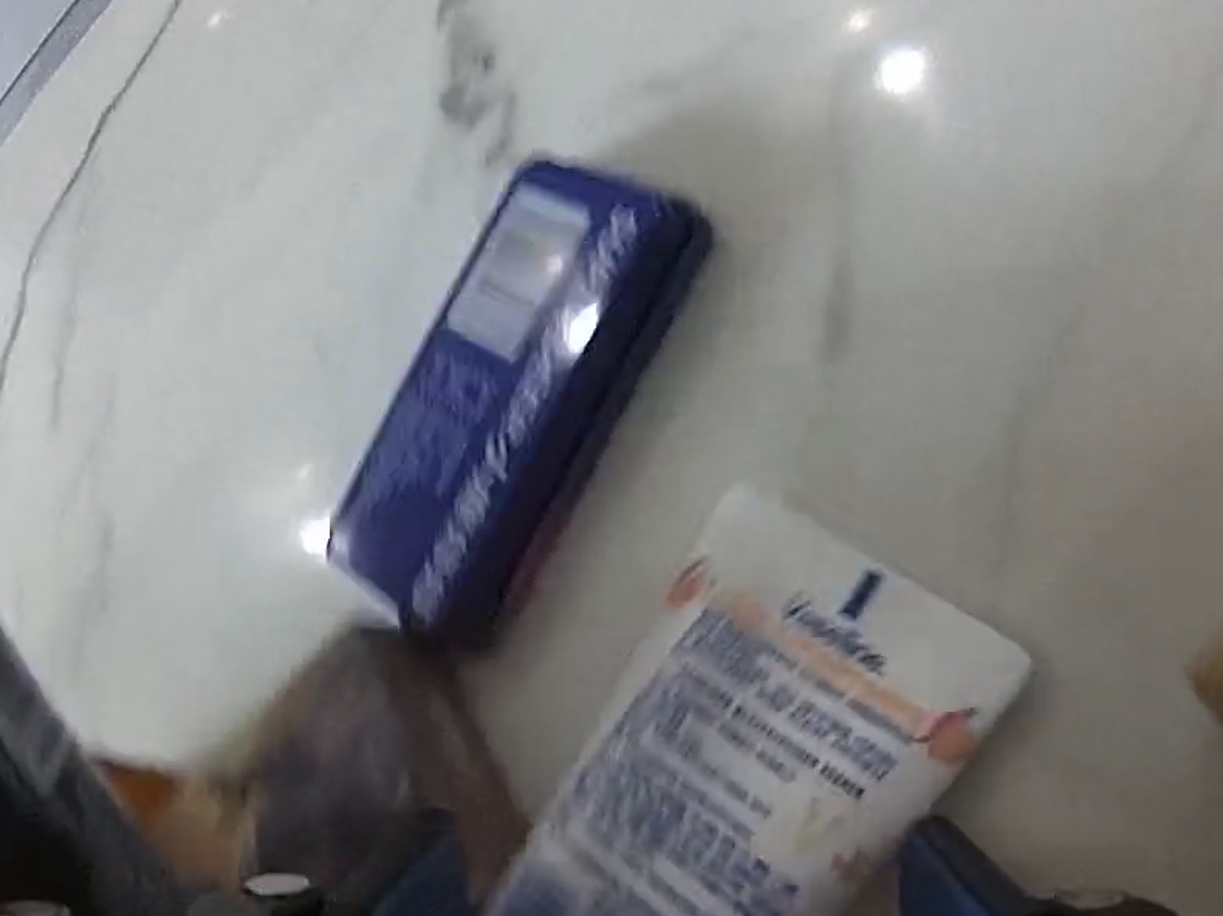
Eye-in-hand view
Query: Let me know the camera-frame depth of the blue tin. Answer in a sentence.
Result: The blue tin is at a depth of 19.8 cm.
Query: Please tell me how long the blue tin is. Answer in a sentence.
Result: The longest side of the blue tin is approximately 8.9 cm.
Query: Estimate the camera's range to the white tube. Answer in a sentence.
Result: The z-distance from the camera to the white tube is 15.5 cm.
